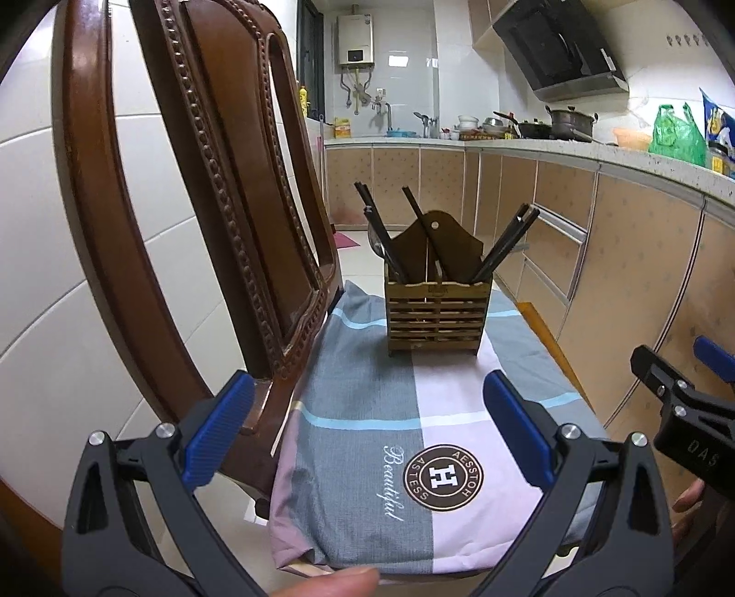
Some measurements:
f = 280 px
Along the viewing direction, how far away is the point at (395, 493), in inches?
The z-distance from the camera to the point at (395, 493) is 9.0in.
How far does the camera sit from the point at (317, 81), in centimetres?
From the lens, the point at (317, 81) is about 204.6cm away.
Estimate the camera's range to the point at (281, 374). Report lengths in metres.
The estimated depth of the point at (281, 374) from the camera is 0.267m.
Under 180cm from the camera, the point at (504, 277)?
Yes
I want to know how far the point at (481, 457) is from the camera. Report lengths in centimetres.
The point at (481, 457) lies at roughly 25.1cm from the camera.
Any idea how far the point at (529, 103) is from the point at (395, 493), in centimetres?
The point at (529, 103) and the point at (395, 493) are 252.4cm apart.
